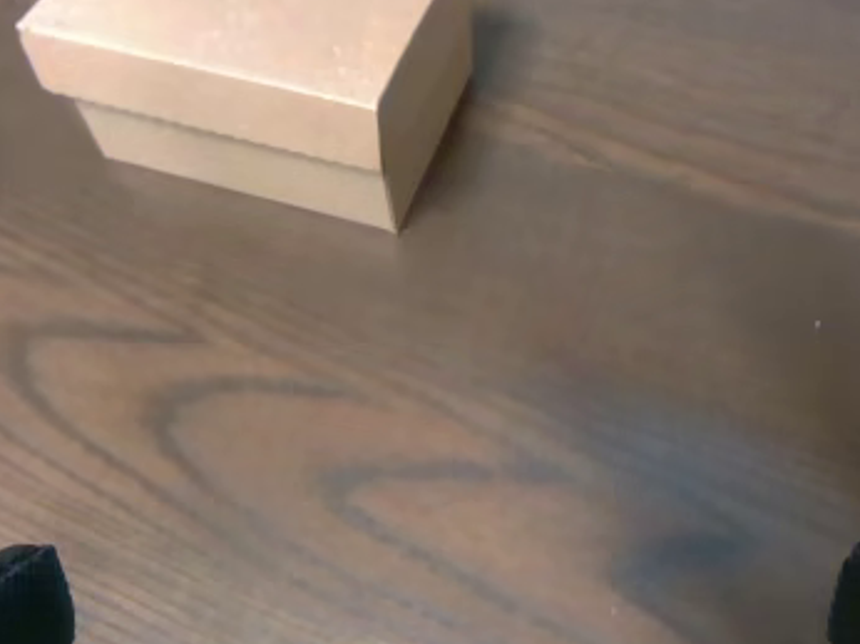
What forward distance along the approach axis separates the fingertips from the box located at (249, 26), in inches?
13.3 inches
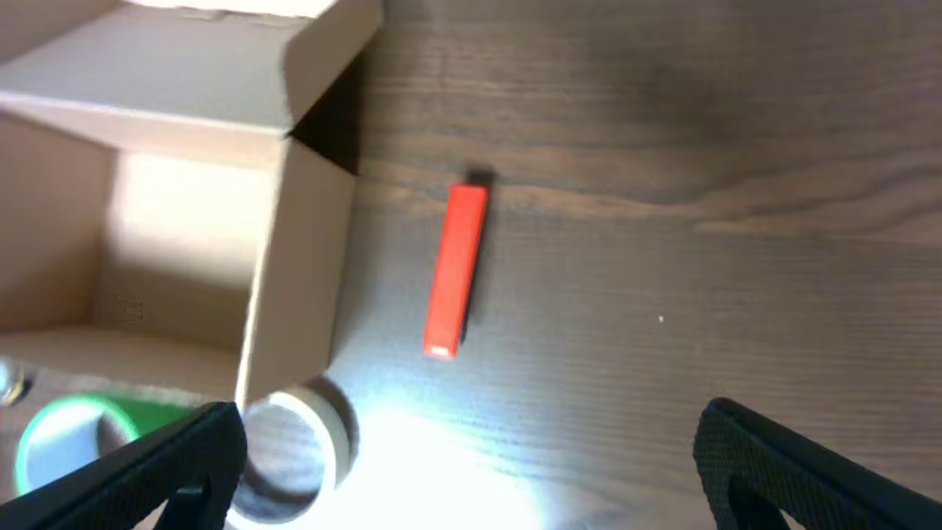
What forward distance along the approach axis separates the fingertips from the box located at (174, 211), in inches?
9.8 inches
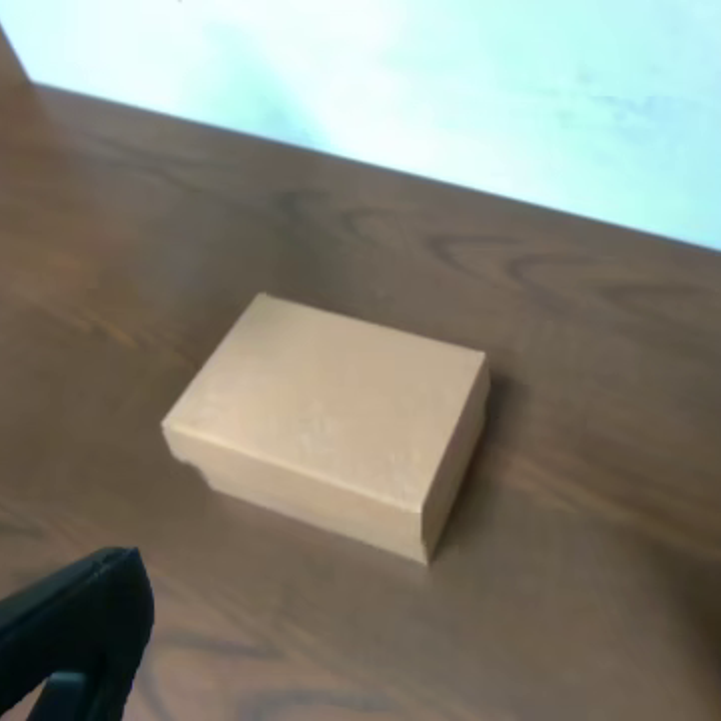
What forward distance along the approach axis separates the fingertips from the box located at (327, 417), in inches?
12.7 inches
